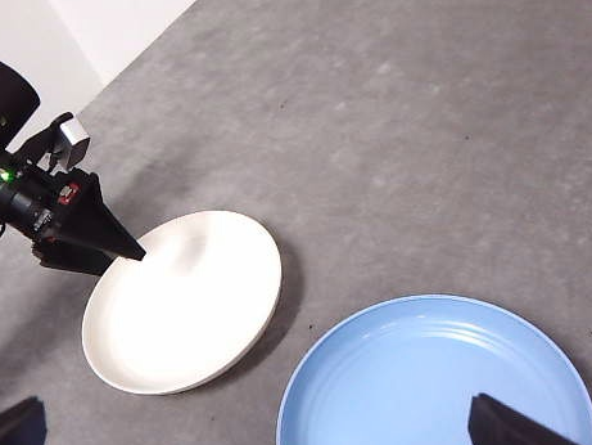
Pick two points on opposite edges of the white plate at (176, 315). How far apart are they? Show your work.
Real span ≈ 19.5 cm
Edges: (102, 377), (266, 230)
Apparent span = √((266 - 102)² + (377 - 230)²) = 220 px
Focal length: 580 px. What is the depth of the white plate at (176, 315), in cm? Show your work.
Distance from the camera = focal length × real span / apparent span = 580 × 19.5 / 220 = 51.4 cm
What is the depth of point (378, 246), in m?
0.51
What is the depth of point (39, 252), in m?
0.50
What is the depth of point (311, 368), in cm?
43.2
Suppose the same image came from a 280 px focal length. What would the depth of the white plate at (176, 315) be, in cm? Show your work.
Distance from the camera = focal length × real span / apparent span = 280 × 19.5 / 220 = 24.8 cm
